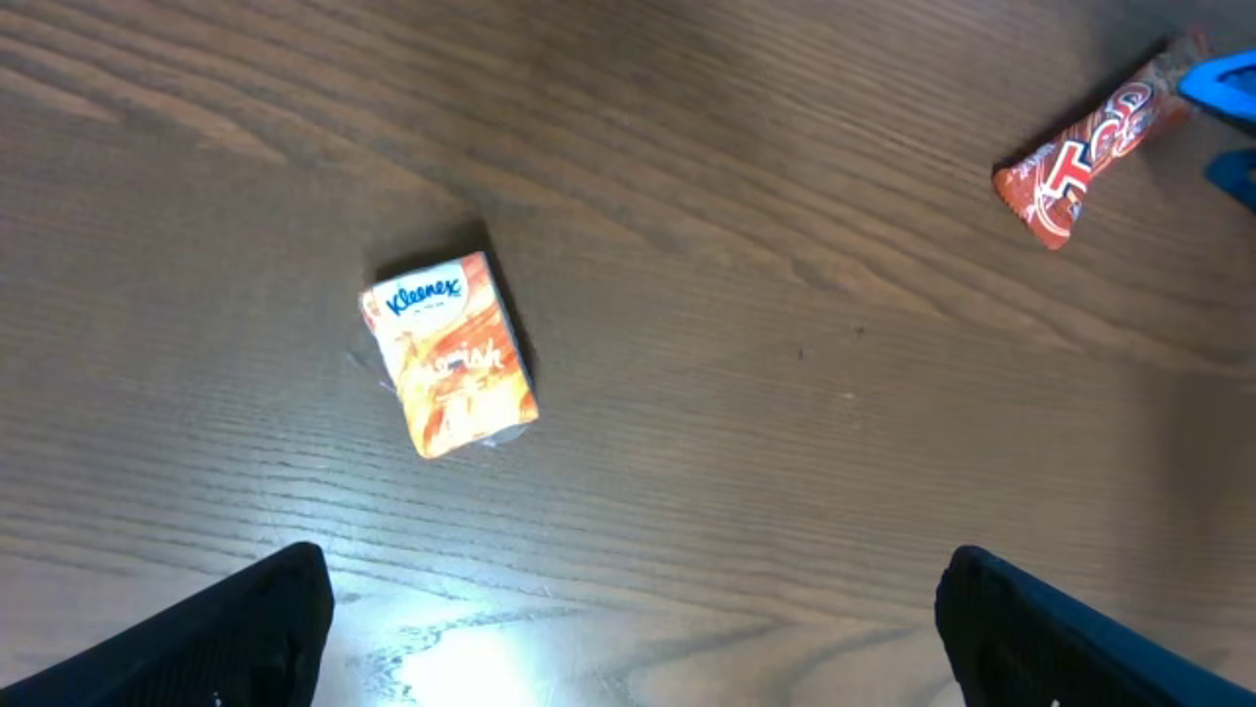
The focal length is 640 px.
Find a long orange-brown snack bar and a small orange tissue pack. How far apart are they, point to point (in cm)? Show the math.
Long orange-brown snack bar: at (1041, 185), depth ≈ 35.0 cm
Small orange tissue pack: at (434, 311), depth ≈ 25.6 cm
Difference in the image plane ≈ 31.5 cm
Depth difference = 35.0 − 25.6 = 9.4 cm
Straight-line distance = √(difference in the image plane² + depth difference²) = √(31.5² + 9.4²) = 32.9 cm
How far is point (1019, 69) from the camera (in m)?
0.36
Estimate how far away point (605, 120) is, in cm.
30.1
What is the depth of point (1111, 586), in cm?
41.0
